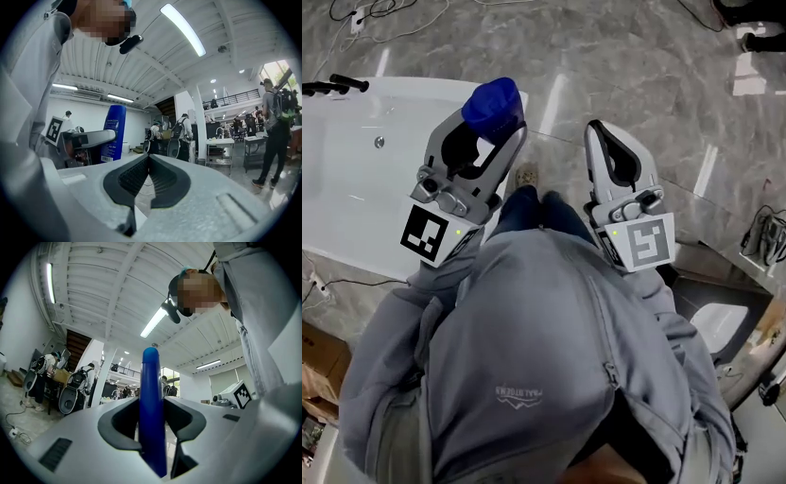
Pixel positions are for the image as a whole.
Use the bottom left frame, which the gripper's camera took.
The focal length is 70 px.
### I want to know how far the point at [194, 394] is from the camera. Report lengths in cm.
426.6

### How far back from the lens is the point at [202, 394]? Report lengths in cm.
387.3

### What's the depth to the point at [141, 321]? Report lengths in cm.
179.7

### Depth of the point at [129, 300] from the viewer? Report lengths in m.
1.270

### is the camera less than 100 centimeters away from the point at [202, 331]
no

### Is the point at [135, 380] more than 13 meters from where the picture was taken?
no

